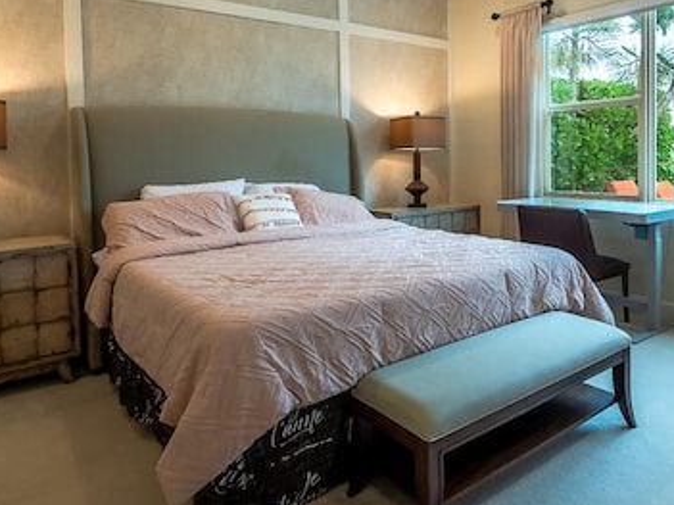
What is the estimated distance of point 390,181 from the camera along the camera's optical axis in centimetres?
464

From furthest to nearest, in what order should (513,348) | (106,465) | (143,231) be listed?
1. (143,231)
2. (106,465)
3. (513,348)

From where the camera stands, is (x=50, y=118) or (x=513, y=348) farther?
(x=50, y=118)

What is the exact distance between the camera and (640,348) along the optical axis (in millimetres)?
3043

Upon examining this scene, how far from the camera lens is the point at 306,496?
75.0 inches

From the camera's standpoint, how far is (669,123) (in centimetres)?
341

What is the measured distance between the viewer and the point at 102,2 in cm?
325

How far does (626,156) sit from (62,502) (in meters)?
3.87

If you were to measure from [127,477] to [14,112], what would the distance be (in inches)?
86.1

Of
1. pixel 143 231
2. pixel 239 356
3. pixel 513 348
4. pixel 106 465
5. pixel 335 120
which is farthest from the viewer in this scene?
pixel 335 120

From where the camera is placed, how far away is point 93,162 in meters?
3.23

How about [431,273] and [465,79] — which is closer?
[431,273]

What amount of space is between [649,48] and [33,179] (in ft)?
13.7

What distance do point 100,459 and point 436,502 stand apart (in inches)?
55.6

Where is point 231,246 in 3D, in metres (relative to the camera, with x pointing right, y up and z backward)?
(-0.54, 0.05, -2.85)

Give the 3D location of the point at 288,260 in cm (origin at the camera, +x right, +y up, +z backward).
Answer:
(-20, -2, -245)

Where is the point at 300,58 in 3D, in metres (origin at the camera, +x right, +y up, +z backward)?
(-0.27, 1.55, -3.97)

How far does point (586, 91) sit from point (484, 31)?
3.80ft

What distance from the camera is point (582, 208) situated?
3.15 metres

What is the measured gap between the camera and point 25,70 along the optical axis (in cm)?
310

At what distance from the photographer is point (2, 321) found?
2.85 meters

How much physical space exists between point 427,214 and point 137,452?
2.64 m

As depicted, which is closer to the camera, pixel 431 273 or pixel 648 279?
pixel 431 273
